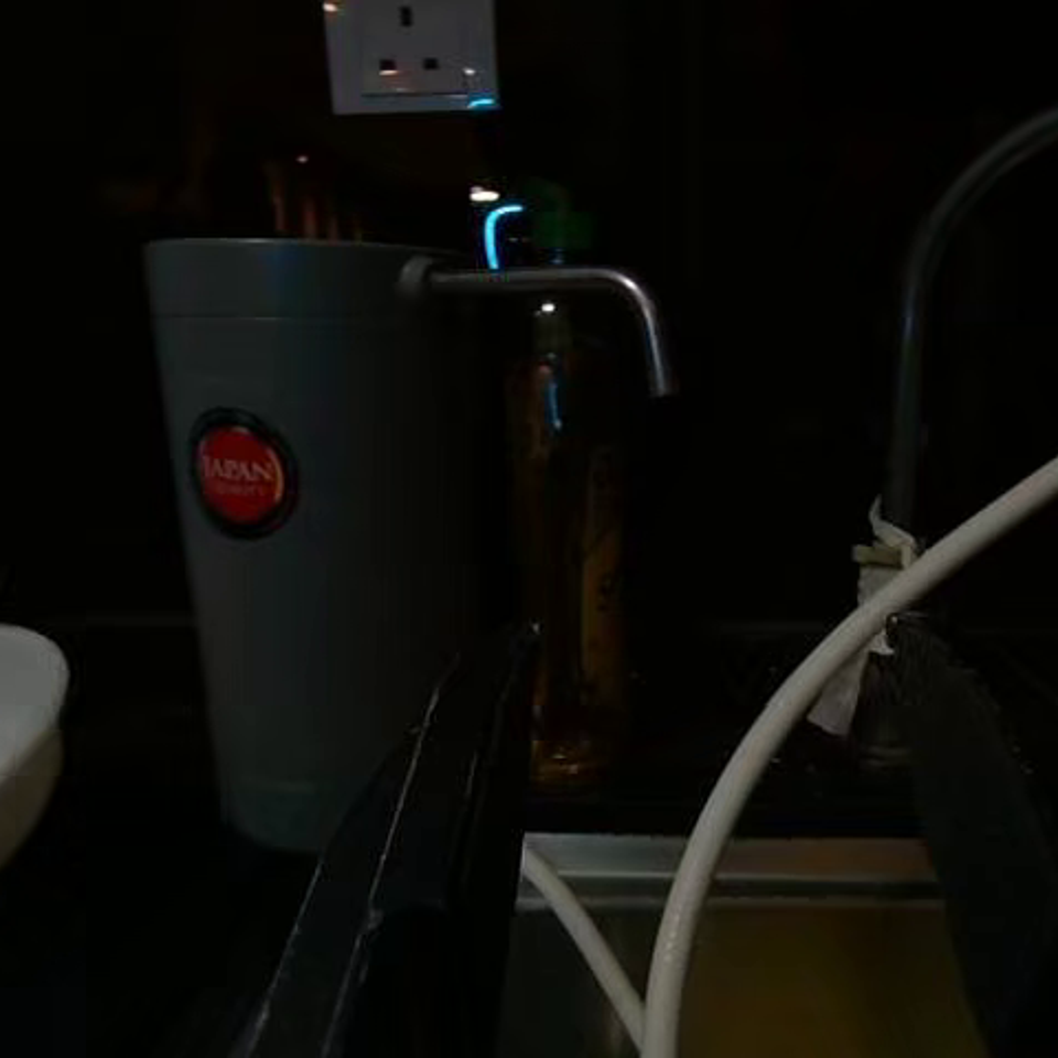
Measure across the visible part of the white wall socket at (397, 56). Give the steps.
Physical span ≈ 8.1 cm
Edges: (329, 59), (494, 52)
Apparent span = sqrt((494 - 329)^2 + (59 - 52)^2) = 165 px
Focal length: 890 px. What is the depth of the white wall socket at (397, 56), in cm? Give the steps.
Distance from the camera = focal length * physical span / apparent span = 890 * 8.1 / 165 = 43.7 cm
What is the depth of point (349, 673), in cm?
34.2
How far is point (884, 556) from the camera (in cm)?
41.0
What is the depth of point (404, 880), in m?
0.064
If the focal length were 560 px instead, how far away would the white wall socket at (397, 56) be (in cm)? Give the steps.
Distance from the camera = focal length * physical span / apparent span = 560 * 8.1 / 165 = 27.5 cm
